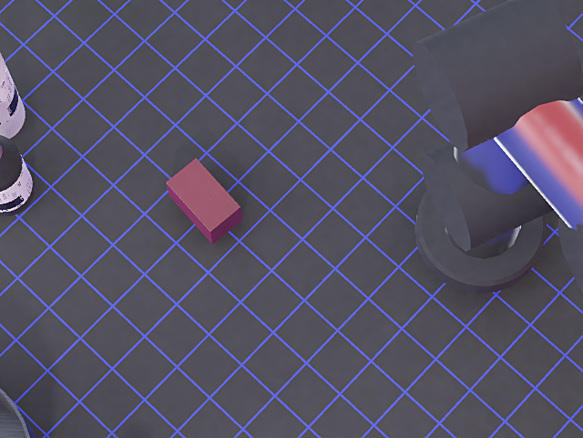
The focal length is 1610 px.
Taking depth into account, what's the distance between the block at column 204, row 201 and the spot at column 566, row 128? Measure in m. Number only. Answer: 0.43
Out of the spot at column 566, row 128 and the spot at column 445, row 270, which one is the farther away? Answer: spot at column 445, row 270
How far away does the block at column 204, row 201 sit from the point where this was shot? Measure in m. Number only. Answer: 1.60
Measure the spot at column 445, row 270 to the spot at column 539, row 121, straight line. Measure in m. Number only. Answer: 0.31
